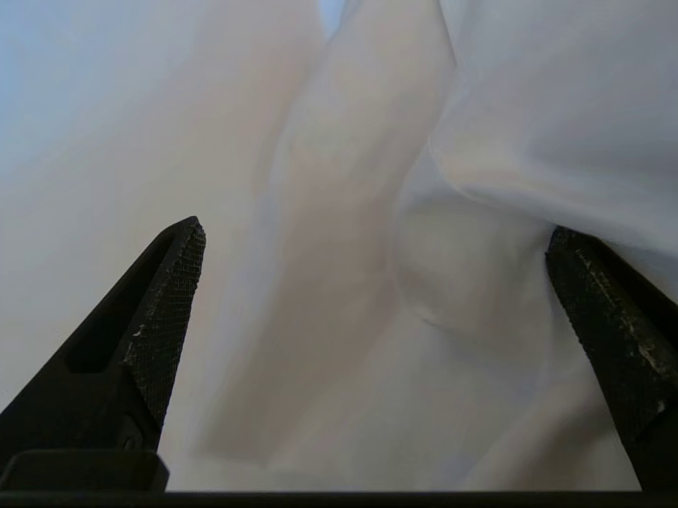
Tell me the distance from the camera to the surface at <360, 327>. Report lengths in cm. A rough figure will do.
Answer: 15 cm
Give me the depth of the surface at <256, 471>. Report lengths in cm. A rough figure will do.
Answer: 15 cm
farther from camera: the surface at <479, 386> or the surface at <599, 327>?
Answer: the surface at <479, 386>
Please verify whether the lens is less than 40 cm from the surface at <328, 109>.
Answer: yes
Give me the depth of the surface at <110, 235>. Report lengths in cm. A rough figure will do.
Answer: 18 cm
